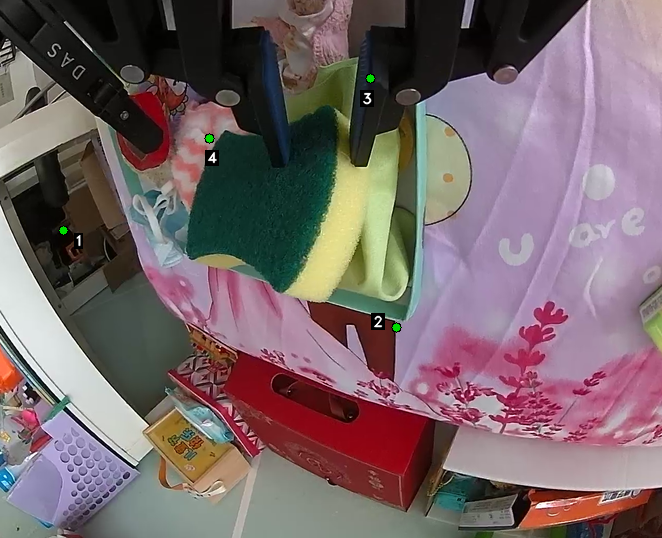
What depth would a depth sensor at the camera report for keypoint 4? About 170 millimeters.
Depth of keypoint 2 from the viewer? About 244 millimeters.
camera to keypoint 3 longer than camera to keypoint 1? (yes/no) No.
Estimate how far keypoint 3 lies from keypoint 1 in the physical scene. About 2250 millimeters.
